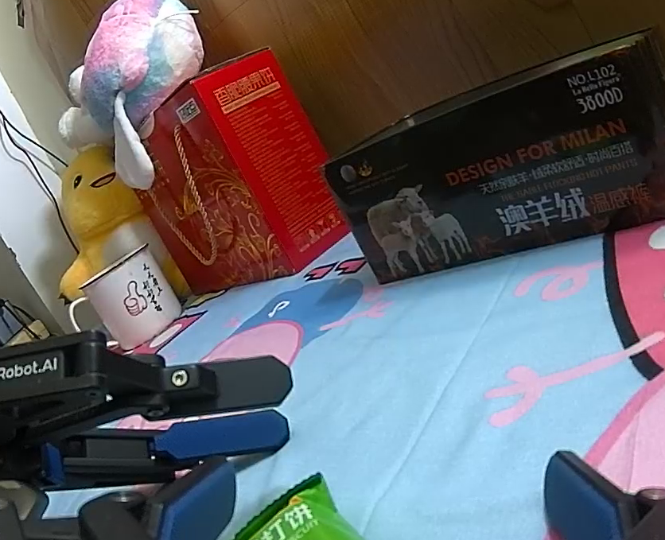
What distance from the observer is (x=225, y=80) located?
494mm

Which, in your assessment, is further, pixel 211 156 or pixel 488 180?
pixel 211 156

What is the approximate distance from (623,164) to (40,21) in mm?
769

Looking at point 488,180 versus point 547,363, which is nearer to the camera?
point 547,363

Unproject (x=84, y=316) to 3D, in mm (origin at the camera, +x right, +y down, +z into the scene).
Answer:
(-271, 46, 607)

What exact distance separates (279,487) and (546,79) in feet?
0.670

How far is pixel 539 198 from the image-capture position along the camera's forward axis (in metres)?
0.273

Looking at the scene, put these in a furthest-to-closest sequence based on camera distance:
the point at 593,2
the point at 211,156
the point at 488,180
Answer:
the point at 211,156
the point at 593,2
the point at 488,180

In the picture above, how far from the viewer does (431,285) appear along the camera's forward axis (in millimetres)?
313

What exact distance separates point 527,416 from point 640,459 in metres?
0.047

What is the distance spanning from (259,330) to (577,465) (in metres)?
0.312

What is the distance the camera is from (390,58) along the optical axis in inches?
19.67

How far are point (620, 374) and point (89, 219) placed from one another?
0.581 metres

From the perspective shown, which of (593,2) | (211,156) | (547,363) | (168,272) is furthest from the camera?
(168,272)

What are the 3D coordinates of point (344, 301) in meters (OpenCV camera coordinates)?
(0.007, 0.019, 0.366)

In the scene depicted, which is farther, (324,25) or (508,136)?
(324,25)

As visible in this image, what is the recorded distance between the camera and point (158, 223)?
1.997 feet

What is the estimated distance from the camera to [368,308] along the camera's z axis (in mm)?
333

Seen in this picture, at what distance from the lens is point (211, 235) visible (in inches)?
22.09

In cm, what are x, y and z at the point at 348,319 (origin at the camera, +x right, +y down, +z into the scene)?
(0.9, 2.8, 33.6)

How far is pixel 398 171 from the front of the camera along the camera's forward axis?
1.004ft

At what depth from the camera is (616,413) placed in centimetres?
15.1

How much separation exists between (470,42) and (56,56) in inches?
22.49
